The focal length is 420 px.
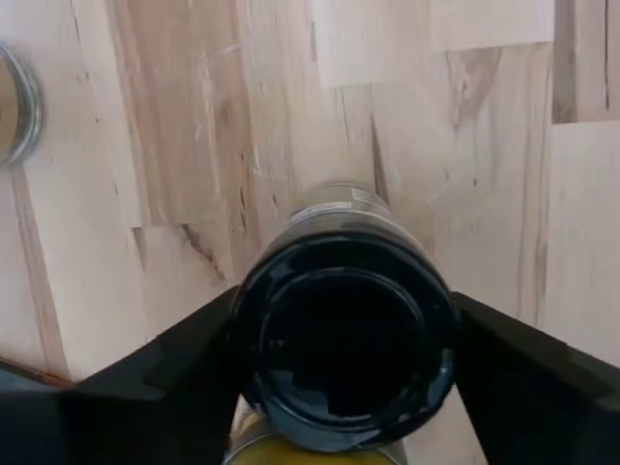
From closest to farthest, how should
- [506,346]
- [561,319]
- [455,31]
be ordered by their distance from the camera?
1. [506,346]
2. [455,31]
3. [561,319]

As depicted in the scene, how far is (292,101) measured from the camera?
0.556 feet

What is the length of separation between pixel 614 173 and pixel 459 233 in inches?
2.54

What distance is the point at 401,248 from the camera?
0.076 m

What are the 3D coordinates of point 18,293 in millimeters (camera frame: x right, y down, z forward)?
(-137, 29, 195)

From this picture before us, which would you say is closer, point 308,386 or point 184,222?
point 308,386

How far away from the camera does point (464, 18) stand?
159 millimetres

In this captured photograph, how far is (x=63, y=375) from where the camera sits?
20.2 centimetres

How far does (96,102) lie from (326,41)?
99mm

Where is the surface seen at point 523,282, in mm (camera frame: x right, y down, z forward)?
(91, 21, 178)

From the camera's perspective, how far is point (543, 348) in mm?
73

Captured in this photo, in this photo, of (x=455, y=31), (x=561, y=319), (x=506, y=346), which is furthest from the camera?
(x=561, y=319)

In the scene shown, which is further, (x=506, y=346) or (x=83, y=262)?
(x=83, y=262)

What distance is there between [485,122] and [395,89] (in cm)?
3.8

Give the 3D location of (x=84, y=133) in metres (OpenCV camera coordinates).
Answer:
(-0.096, -0.042, 0.178)

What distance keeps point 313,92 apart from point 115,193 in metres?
0.096

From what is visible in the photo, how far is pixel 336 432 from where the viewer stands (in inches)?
3.17

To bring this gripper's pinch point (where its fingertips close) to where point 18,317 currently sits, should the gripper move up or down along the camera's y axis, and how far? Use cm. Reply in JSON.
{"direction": "down", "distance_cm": 2.1}

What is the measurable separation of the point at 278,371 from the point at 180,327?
0.067 ft

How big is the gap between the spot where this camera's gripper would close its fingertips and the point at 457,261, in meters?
0.087

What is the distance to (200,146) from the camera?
17.6 cm

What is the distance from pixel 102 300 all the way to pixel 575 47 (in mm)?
225

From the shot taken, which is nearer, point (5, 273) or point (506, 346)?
point (506, 346)

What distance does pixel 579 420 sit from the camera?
0.194 feet

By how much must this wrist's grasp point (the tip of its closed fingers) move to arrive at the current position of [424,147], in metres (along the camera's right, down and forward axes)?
(0.036, -0.053, 0.061)

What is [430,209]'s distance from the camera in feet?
0.573

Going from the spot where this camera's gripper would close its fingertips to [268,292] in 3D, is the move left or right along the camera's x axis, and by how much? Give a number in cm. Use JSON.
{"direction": "left", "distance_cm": 1.8}
